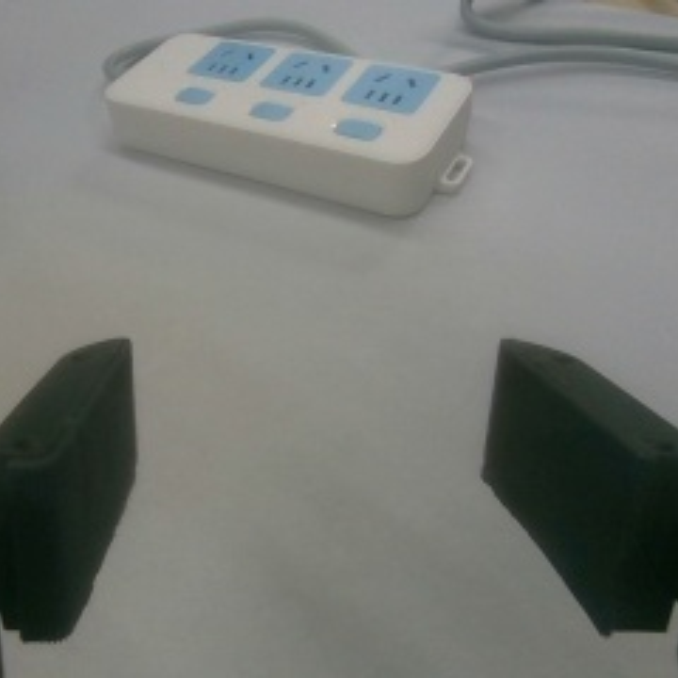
length (the power strip)	0.172 metres
